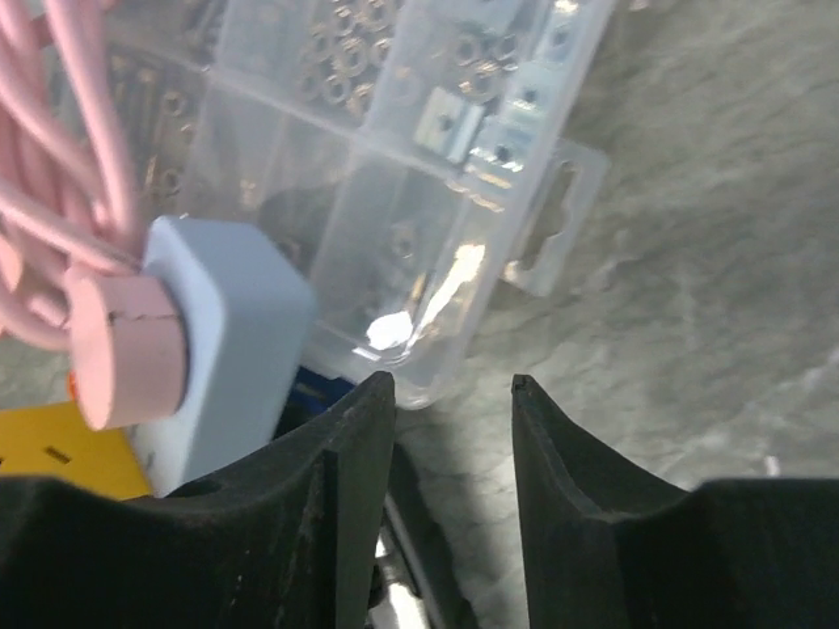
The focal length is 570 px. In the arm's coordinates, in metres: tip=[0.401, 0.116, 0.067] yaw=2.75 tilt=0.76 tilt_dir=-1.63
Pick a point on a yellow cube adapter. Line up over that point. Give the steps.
Yellow cube adapter: pixel (36, 439)
Where the gripper would land: (504, 340)
Error right in the image: about -0.107 m
Error up in the image: about -0.016 m
Image right, in the arm's axes = (cos(yaw), sin(yaw)) = (cos(2.75), sin(2.75)) = (-0.924, 0.382)
Image up, in the arm's axes = (-sin(yaw), cos(yaw)) = (-0.382, -0.924)
Move = error right * image right + error up * image up = -0.107 * (-0.924, 0.382) + (-0.016) * (-0.382, -0.924) = (0.105, -0.026) m
Goal = tip + move = (0.401, 0.116) + (0.105, -0.026) = (0.506, 0.090) m
Length of the move = sqrt(0.105^2 + (-0.026)^2) = 0.108 m
Lined up before moving (within 0.02 m)? 0.108 >= 0.02, so no
